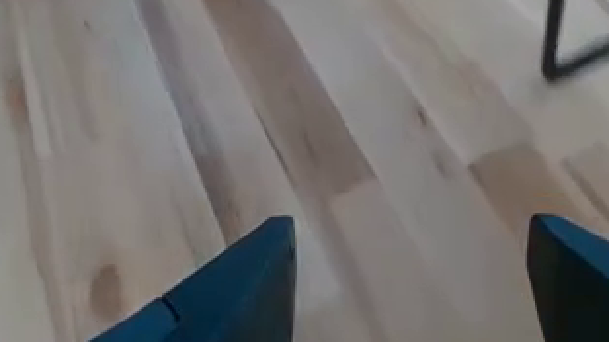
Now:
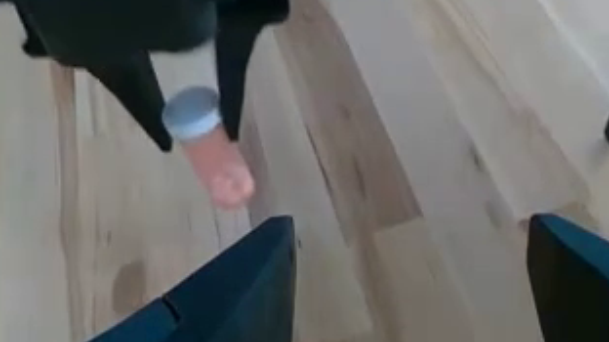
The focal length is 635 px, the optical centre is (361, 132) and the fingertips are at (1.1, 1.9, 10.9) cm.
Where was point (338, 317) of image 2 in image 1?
[307, 286]
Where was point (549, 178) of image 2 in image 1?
[494, 123]
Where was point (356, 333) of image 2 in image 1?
[325, 297]
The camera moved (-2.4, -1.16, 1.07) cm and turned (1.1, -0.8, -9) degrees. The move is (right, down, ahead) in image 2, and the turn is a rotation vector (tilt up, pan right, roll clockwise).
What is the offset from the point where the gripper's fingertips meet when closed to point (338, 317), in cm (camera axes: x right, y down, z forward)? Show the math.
In image 1: (307, 286)
Lens distortion: small
With the camera's turn undone = (307, 286) rotated by (-1.1, 0.8, 9) degrees = (291, 289)
Parallax in x = 291 - 338 = -47 px
Pixels from centre = 291 - 361 = -70 px
Depth = (focal length · move right - pixels from centre · move ahead) / parallax = (635 · (-2.4) - (-70) · 1.07) / (-47) = (-1524 - (-74.9)) / (-47) = -1449.1 / (-47) = 30.8 cm
Right of the camera = (x - centre x) · depth / focal length = (338 - 361) · 30.8 / 635 = -1.1 cm
Down from the camera = (y - centre y) · depth / focal length = (317 - 132) · 30.8 / 635 = 9.0 cm
From the fingertips = (right, down, depth) - fingertips = (-1.1, 9.0, 30.8) - (1.1, 1.9, 10.9) = (-2.2, 7.1, 19.9) cm
If I closed now, would that point be between the fingertips? no
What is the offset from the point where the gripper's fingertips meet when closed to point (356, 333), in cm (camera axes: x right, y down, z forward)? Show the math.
In image 1: (325, 297)
Lens distortion: small
With the camera's turn undone = (325, 297) rotated by (-1.1, 0.8, 9) degrees = (307, 303)
Parallax in x = 307 - 356 = -49 px
Pixels from centre = 307 - 361 = -54 px
Depth = (focal length · move right - pixels from centre · move ahead) / parallax = (635 · (-2.4) - (-54) · 1.07) / (-49) = (-1524 - (-57.78)) / (-49) = -1466.22 / (-49) = 29.9 cm
Right of the camera = (x - centre x) · depth / focal length = (356 - 361) · 29.9 / 635 = -0.2 cm
Down from the camera = (y - centre y) · depth / focal length = (333 - 132) · 29.9 / 635 = 9.5 cm
From the fingertips = (right, down, depth) - fingertips = (-0.2, 9.5, 29.9) - (1.1, 1.9, 10.9) = (-1.3, 7.6, 19.0) cm
If I closed now, would that point be between the fingertips? no
